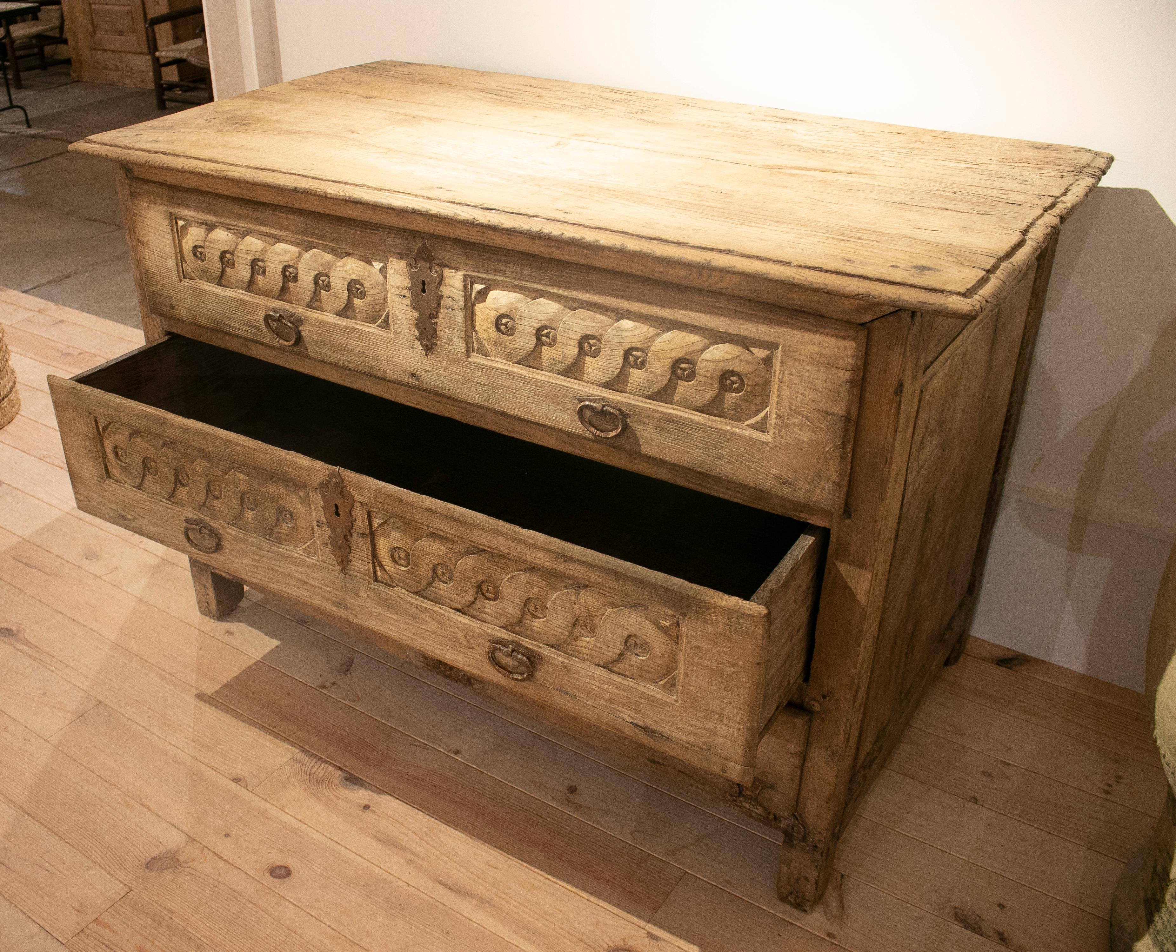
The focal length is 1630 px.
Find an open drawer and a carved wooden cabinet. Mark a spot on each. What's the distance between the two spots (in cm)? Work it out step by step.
Open drawer: pixel (461, 542), depth ≈ 216.9 cm
Carved wooden cabinet: pixel (586, 400), depth ≈ 213.8 cm
Gap in the image plane ≈ 25.1 cm
Depth gap = 216.9 − 213.8 = 3.1 cm
Straight-line distance = √(gap in the image plane² + depth gap²) = √(25.1² + 3.1²) = 25.3 cm
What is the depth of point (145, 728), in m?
2.666
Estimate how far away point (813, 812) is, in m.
2.284
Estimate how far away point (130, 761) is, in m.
2.595
